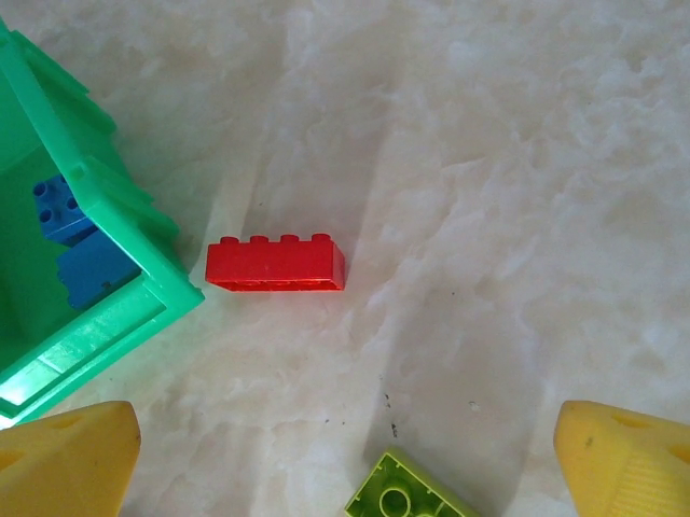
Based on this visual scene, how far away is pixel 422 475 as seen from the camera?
0.186 m

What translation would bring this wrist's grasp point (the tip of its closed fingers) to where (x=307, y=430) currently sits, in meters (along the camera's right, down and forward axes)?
(-0.019, 0.049, 0.119)

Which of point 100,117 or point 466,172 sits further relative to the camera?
point 100,117

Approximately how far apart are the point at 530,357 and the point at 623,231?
0.079 meters

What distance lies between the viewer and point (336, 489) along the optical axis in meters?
0.204

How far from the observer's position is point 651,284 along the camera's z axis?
0.201 m

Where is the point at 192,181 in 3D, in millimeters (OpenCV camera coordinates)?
(-93, -50, 257)

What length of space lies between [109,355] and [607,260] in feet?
0.814

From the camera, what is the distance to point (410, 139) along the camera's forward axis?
0.785 ft

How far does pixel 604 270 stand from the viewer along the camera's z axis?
20.6 centimetres

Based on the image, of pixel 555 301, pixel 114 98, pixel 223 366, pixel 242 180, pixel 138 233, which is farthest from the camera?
pixel 114 98

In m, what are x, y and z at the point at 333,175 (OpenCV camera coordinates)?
(-0.007, -0.050, 0.242)

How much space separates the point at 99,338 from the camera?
0.201m

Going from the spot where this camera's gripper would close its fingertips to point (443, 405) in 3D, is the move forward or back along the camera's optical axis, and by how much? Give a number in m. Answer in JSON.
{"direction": "forward", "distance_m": 0.111}

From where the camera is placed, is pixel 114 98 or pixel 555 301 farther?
pixel 114 98

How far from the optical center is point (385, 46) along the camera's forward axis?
10.07 inches

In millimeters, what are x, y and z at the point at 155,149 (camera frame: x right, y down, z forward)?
(-120, -72, 267)

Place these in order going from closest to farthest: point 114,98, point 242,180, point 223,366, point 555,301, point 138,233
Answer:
point 138,233, point 555,301, point 223,366, point 242,180, point 114,98

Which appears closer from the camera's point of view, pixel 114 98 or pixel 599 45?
pixel 599 45

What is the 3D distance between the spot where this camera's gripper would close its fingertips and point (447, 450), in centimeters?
12.8

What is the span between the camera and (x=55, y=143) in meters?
0.181

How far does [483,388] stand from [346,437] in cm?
7.1

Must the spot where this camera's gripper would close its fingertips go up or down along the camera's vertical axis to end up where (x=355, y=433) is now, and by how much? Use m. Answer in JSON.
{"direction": "down", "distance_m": 0.049}

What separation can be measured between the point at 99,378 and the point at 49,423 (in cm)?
18.4

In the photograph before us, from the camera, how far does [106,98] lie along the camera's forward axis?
0.284 meters

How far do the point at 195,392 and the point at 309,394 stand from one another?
0.063m
